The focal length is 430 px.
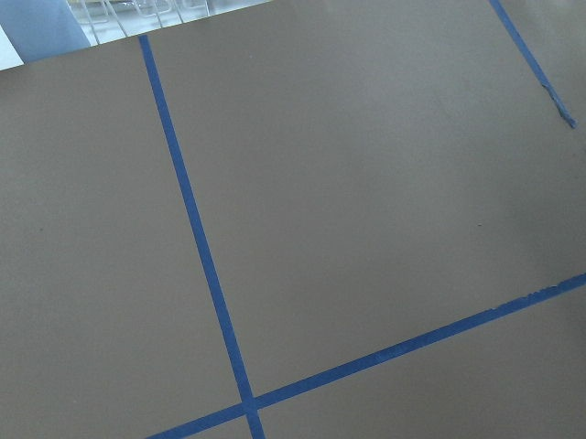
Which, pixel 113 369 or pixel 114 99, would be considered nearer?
pixel 113 369

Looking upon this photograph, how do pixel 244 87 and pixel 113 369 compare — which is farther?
pixel 244 87

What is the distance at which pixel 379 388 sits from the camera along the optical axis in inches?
14.42

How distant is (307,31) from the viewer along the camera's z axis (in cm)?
47.9

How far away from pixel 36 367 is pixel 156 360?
0.335 feet

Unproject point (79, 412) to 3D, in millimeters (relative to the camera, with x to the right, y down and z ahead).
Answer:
(-178, 159, 353)

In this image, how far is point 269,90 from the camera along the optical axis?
454mm

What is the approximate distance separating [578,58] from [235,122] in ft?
1.286

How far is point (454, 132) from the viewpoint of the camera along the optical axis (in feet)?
1.459

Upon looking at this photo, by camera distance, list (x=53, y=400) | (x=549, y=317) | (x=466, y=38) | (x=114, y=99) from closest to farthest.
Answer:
(x=53, y=400)
(x=549, y=317)
(x=114, y=99)
(x=466, y=38)

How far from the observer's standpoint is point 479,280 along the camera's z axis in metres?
0.397

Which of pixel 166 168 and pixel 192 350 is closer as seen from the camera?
pixel 192 350

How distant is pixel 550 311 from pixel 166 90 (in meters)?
0.437

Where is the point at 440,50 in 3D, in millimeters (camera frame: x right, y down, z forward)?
(165, -192, 476)

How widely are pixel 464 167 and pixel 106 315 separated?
371 millimetres

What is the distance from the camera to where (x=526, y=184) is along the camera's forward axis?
0.429 meters

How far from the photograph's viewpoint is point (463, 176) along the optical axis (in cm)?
42.9

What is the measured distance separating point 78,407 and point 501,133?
477 millimetres

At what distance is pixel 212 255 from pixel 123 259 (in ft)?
0.271

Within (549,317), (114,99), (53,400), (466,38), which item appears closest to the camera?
(53,400)

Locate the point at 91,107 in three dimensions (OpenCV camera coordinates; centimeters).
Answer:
(-21.0, -11.9, 44.2)

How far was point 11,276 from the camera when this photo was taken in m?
0.387

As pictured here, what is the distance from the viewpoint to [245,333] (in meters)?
0.377
